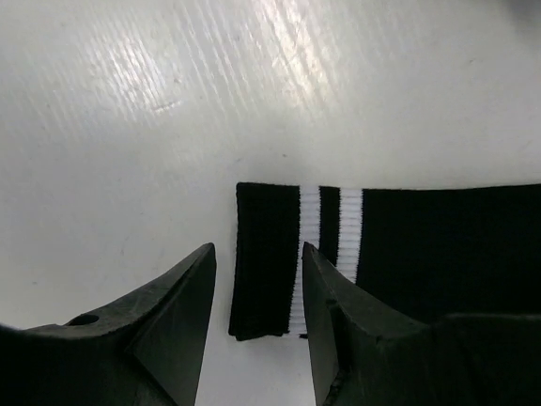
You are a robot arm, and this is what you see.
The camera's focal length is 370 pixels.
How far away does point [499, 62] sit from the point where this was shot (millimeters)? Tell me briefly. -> Point [499, 62] has a depth from the camera of 159mm.
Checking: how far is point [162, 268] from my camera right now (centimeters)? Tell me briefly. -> Point [162, 268] lies at roughly 17.8cm from the camera.
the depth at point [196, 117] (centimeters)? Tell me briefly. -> The z-distance from the camera to point [196, 117] is 16.5cm.
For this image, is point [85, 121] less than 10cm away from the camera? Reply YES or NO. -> NO
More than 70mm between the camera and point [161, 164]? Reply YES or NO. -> YES
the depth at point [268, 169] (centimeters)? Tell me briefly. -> Seen from the camera, point [268, 169] lies at a depth of 16.9cm.
